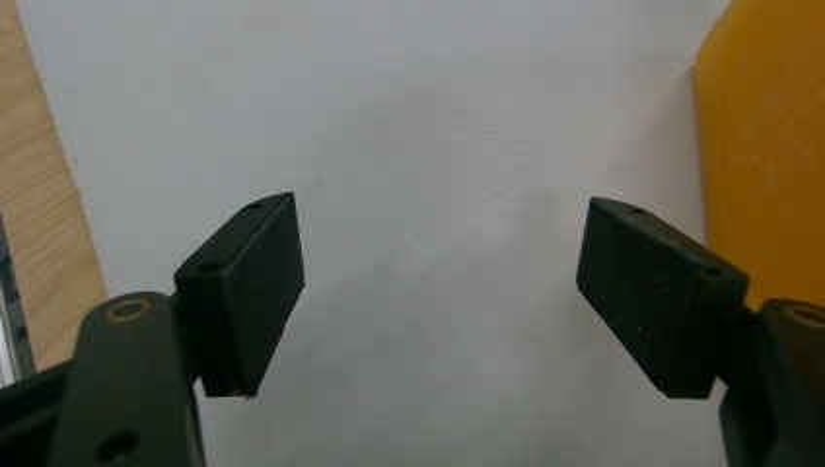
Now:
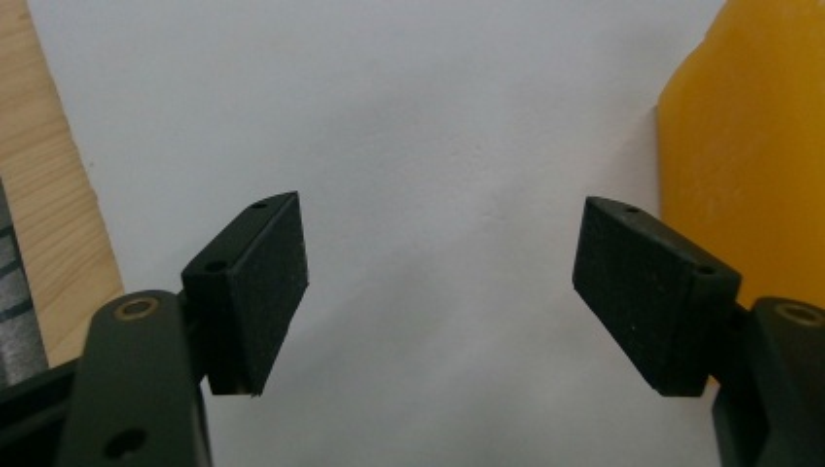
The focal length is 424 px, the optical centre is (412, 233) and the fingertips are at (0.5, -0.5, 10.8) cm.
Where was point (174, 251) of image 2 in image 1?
[162, 253]
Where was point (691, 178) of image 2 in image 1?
[742, 140]
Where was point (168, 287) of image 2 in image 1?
[160, 288]
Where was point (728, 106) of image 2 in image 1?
[785, 51]
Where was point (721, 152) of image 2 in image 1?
[777, 107]
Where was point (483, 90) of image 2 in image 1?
[493, 60]
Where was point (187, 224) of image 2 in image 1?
[174, 222]
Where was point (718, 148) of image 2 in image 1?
[773, 104]
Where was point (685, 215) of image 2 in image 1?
[735, 185]
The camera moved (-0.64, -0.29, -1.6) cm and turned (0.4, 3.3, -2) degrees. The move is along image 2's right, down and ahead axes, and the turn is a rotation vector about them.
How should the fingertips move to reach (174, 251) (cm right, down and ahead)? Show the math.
Same point in image 1: (162, 253)
Lens distortion: small
With the camera's turn undone = (162, 253) rotated by (-0.4, -3.3, 2) degrees = (127, 247)
Parallax in x = 127 - 174 = -47 px
Pixels from centre = 127 - 412 = -285 px
Depth = (focal length * move right - pixels from centre * move ahead) / parallax = (424 * (-0.64) - (-285) * (-1.6)) / (-47) = (-271.36 - 456) / (-47) = -727.36 / (-47) = 15.5 cm
Right of the camera = (x - centre x) * depth / focal length = (174 - 412) * 15.5 / 424 = -8.7 cm
Down from the camera = (y - centre y) * depth / focal length = (251 - 233) * 15.5 / 424 = 0.7 cm
Offset = (right, down, depth) - fingertips = (-8.7, 0.7, 15.5) - (0.5, -0.5, 10.8) = (-9.2, 1.2, 4.7) cm
Between the fingers? no
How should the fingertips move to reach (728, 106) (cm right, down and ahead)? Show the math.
Same point in image 1: (785, 51)
Lens distortion: small
With the camera's turn undone = (785, 51) rotated by (-0.4, -3.3, 2) degrees = (748, 75)
Parallax in y = 75 - 106 = -31 px
Pixels from centre = 75 - 233 = -158 px
Depth = (focal length * move down - pixels from centre * move ahead) / parallax = (424 * (-0.29) - (-158) * (-1.6)) / (-31) = (-122.96 - 252.8) / (-31) = -375.76 / (-31) = 12.1 cm
Right of the camera = (x - centre x) * depth / focal length = (728 - 412) * 12.1 / 424 = 9.0 cm
Down from the camera = (y - centre y) * depth / focal length = (106 - 233) * 12.1 / 424 = -3.6 cm
Offset = (right, down, depth) - fingertips = (9.0, -3.6, 12.1) - (0.5, -0.5, 10.8) = (8.5, -3.1, 1.3) cm
Between the fingers? no
